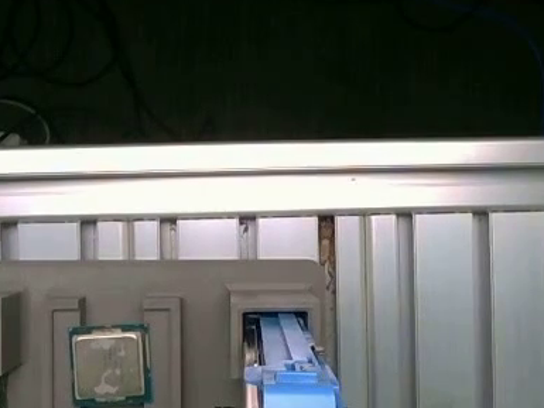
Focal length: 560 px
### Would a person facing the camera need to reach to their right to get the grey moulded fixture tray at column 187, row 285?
Yes

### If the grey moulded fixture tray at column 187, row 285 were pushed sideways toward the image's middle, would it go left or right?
Right

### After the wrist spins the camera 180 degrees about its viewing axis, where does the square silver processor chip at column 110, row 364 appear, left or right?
Right

